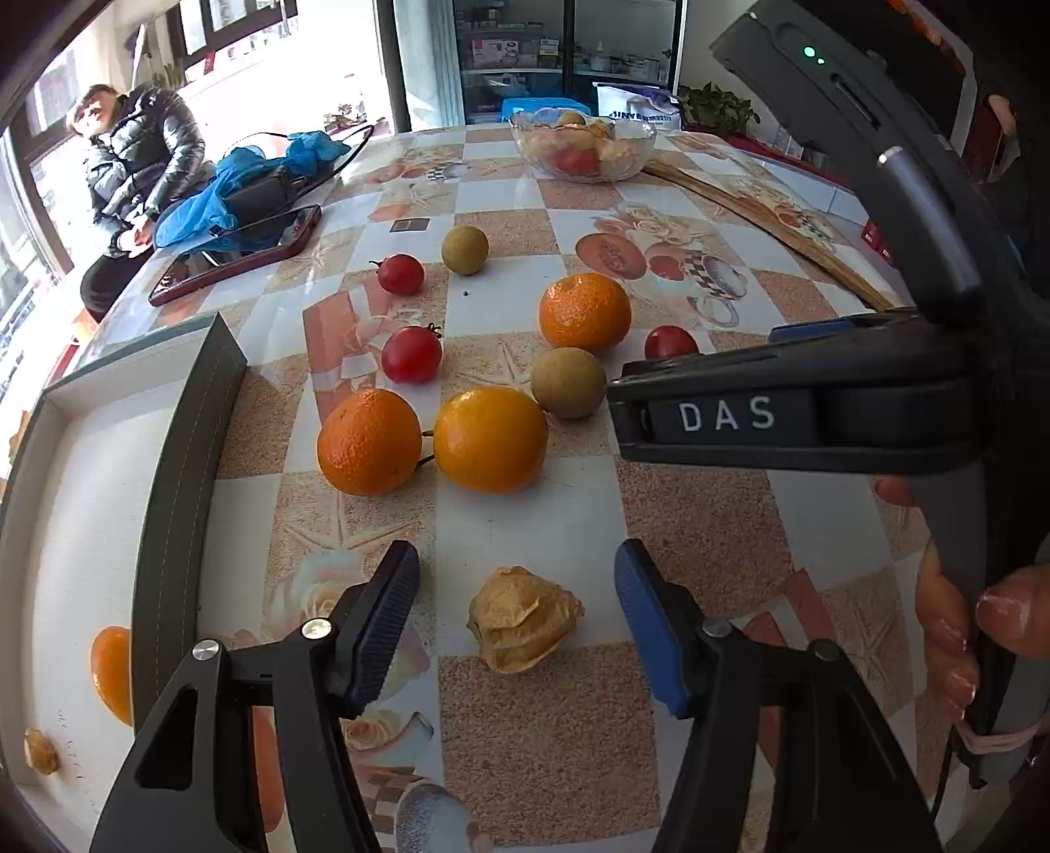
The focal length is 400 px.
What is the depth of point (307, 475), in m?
0.14
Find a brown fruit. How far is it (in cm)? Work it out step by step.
Location: (568, 382)
Edges: (568, 347), (568, 421)
Size in the image = 421 - 347 = 74 px
True size ≈ 2.7 cm
Distance from the camera = focal length * true size / size in the image = 400 * 2.7 / 74 = 14.6 cm
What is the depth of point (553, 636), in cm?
9.2
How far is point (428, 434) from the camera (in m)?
0.15
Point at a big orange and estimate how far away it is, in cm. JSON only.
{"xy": [585, 310], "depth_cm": 14.5}
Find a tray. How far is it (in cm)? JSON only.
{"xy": [178, 499], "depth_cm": 11.0}
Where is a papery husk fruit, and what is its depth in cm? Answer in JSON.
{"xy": [522, 621], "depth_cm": 9.0}
